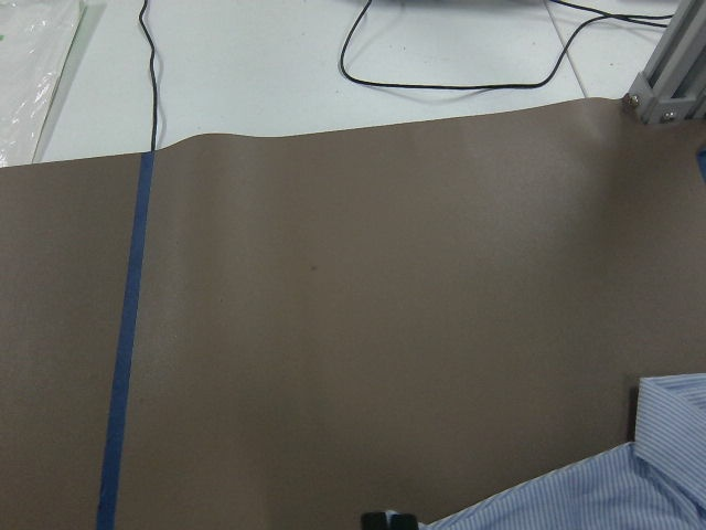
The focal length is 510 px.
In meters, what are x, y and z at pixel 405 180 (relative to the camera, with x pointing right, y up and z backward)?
(0.037, 0.063, -0.367)

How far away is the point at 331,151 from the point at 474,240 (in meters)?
0.126

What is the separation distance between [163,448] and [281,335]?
0.299 ft

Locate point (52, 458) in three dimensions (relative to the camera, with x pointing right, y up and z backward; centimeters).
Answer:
(-17.0, -10.8, -28.8)

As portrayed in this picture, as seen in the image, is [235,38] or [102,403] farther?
[235,38]

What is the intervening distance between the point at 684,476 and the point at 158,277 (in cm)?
32.7

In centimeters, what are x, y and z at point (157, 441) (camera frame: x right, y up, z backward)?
(-11.1, -9.8, -29.0)

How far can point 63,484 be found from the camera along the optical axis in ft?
0.924

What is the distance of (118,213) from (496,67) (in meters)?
0.421

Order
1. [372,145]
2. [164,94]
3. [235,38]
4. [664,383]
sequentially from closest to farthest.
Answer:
[664,383], [372,145], [164,94], [235,38]

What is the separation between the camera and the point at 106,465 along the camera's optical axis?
0.935 feet

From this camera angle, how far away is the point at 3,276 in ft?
1.139

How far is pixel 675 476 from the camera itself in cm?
26.4

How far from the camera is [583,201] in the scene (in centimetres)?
35.0

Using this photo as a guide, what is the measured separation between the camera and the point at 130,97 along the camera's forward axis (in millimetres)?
570

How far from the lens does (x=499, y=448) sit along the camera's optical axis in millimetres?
279

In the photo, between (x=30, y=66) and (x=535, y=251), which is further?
(x=30, y=66)

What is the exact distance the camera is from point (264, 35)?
1.992 ft

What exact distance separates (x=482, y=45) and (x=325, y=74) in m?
0.180

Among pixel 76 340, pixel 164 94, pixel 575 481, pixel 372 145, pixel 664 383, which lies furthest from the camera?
pixel 164 94

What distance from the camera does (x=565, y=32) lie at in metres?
0.583

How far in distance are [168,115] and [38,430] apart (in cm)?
36.6

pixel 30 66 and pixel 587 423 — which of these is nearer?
pixel 587 423
